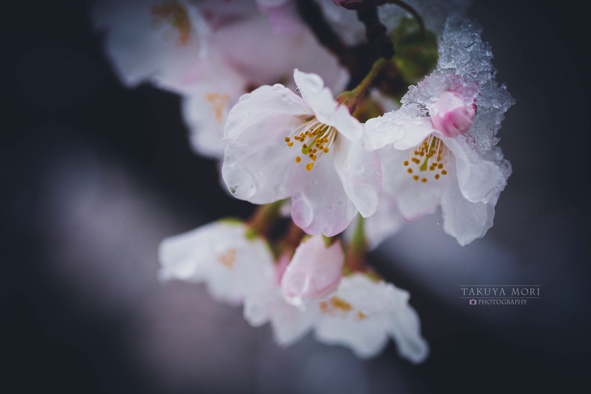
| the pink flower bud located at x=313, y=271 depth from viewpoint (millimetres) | 71 |
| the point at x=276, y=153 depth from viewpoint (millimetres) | 72 |
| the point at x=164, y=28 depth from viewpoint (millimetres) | 101 |
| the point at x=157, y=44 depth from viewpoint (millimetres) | 100 |
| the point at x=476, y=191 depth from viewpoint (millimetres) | 58 |
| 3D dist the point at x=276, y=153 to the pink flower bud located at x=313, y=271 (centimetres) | 2.3 |
